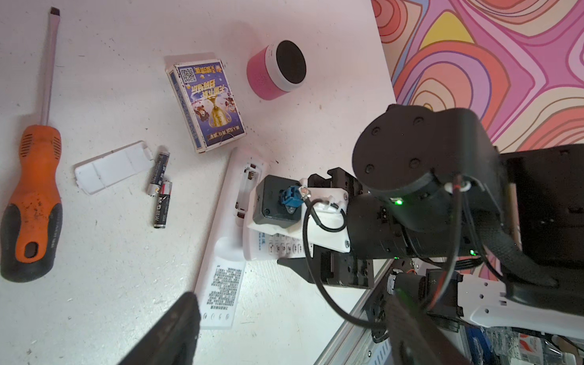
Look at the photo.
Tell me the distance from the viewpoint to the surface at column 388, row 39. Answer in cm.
68.5
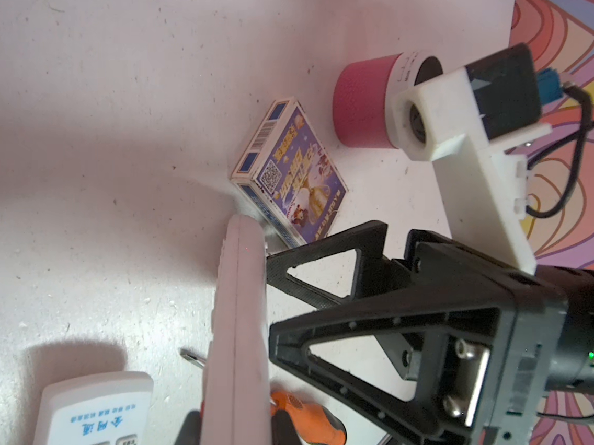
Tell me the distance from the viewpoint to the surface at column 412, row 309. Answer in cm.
13.5
